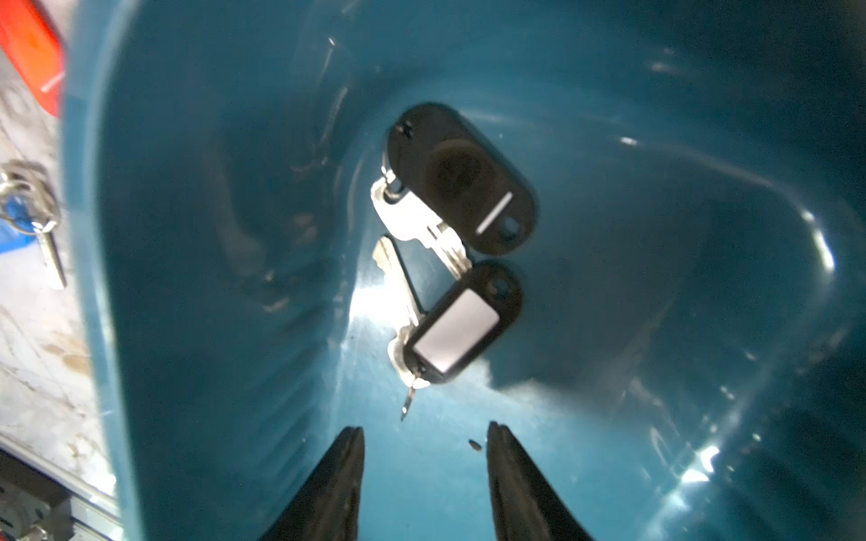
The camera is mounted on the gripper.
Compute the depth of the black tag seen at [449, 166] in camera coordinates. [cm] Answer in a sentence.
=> The black tag seen at [449, 166] is at a depth of 8.4 cm.
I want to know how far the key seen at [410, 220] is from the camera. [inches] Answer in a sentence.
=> From where the picture was taken, the key seen at [410, 220] is about 3.8 in away.
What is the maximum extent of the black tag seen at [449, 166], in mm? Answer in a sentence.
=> The longest side of the black tag seen at [449, 166] is approximately 47 mm.
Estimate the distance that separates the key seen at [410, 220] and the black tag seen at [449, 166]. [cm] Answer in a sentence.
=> Going straight from the key seen at [410, 220] to the black tag seen at [449, 166] covers 2.0 cm.
